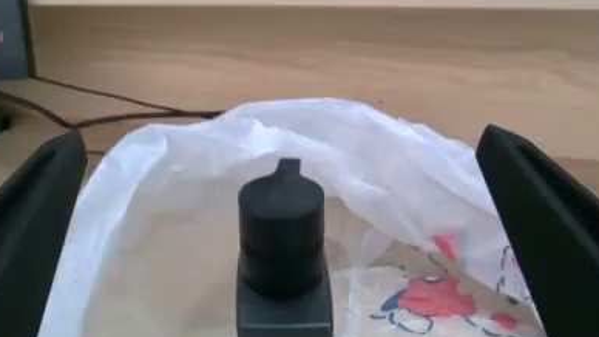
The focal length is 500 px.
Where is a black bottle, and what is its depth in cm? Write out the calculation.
Pixel: (283, 280)
Opposite edges: (237, 292), (330, 288)
Size in the image = sqrt((330 - 237)^2 + (292 - 288)^2) = 93 px
Physical size ≈ 3.3 cm
Distance from the camera = focal length * physical size / size in the image = 500 * 3.3 / 93 = 17.7 cm
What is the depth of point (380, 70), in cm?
48.1
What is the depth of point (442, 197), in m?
0.323
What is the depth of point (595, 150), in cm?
45.9
